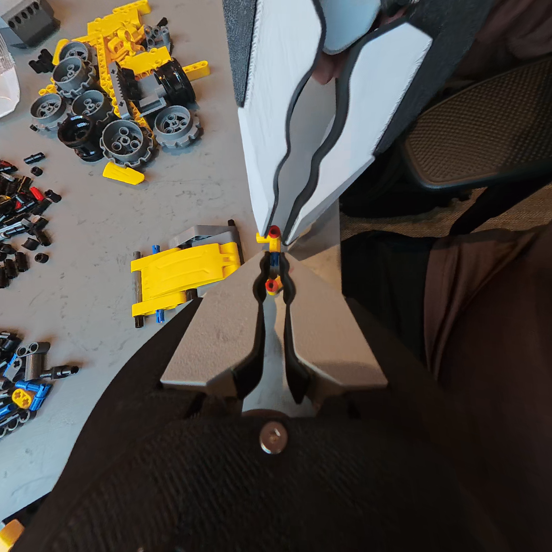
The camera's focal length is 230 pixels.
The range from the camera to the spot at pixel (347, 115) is ninety-eight millimetres.
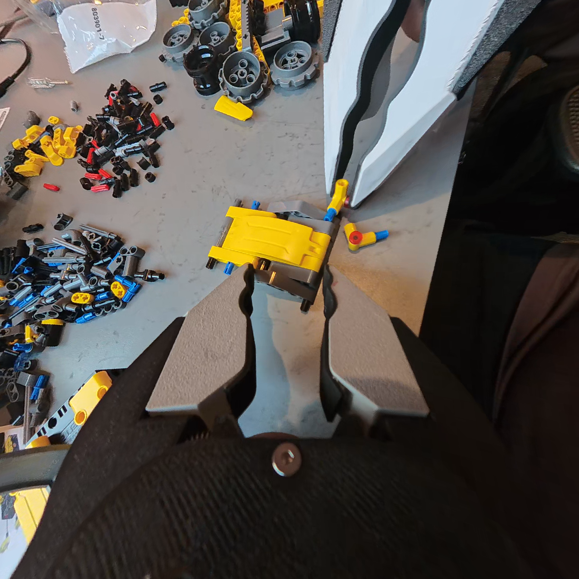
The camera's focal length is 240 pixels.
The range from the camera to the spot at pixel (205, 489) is forty-six millimetres.
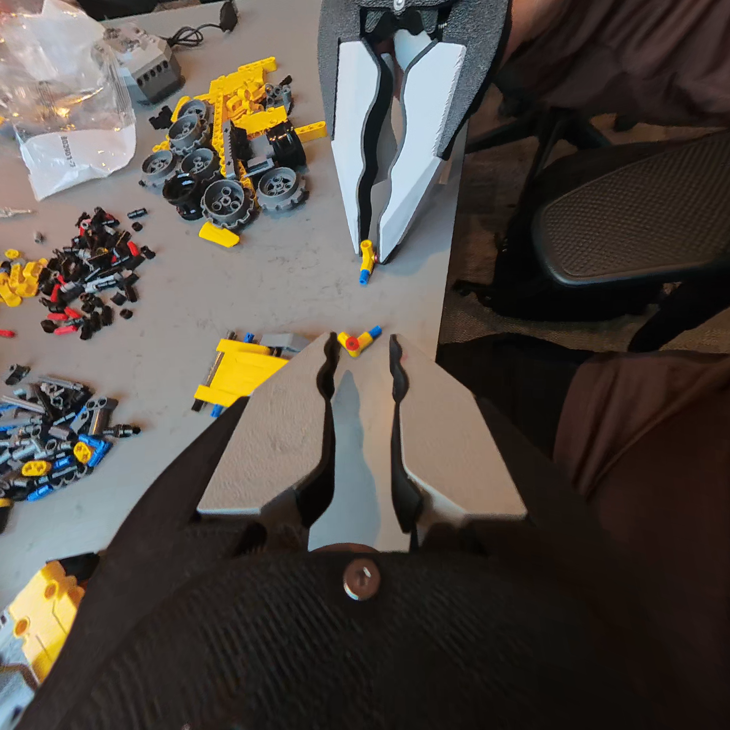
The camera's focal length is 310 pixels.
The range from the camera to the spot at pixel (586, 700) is thirty-nine millimetres.
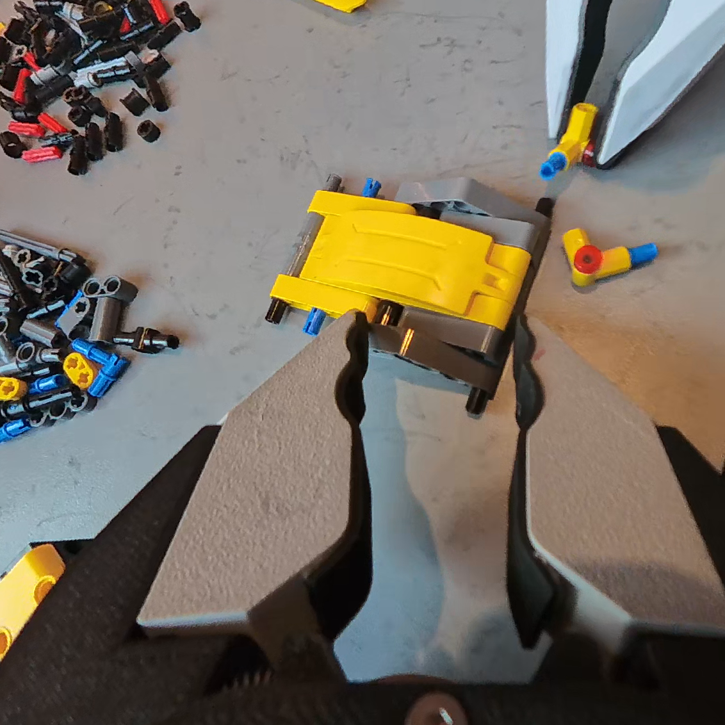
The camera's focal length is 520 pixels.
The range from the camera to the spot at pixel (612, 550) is sixty-six millimetres.
